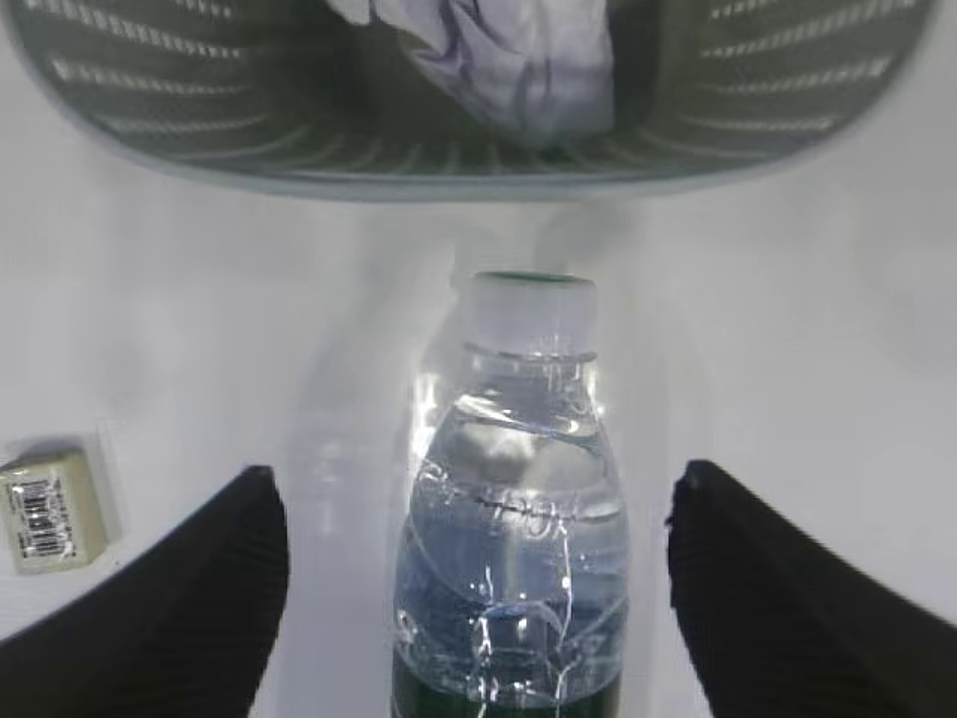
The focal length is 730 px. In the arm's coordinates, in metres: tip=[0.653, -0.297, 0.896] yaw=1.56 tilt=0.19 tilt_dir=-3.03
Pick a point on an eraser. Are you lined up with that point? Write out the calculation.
Eraser: pixel (53, 510)
Going straight down, the gripper lands at: (475, 378)
Error right in the image ≈ -0.119 m
Error up in the image ≈ -0.045 m
Image right, in the arm's axes = (cos(yaw), sin(yaw)) = (cos(1.56), sin(1.56)) = (0.011, 1.000)
Image up, in the arm's axes = (-sin(yaw), cos(yaw)) = (-1.000, 0.011)
Move = error right * image right + error up * image up = -0.119 * (0.011, 1.000) + (-0.045) * (-1.000, 0.011) = (0.044, -0.119) m
New position = tip + move = (0.653, -0.297) + (0.044, -0.119) = (0.697, -0.416) m
Distance to move = sqrt(0.044^2 + (-0.119)^2) = 0.127 m
Lined up (within 0.02 m)? 0.127 >= 0.02, so no
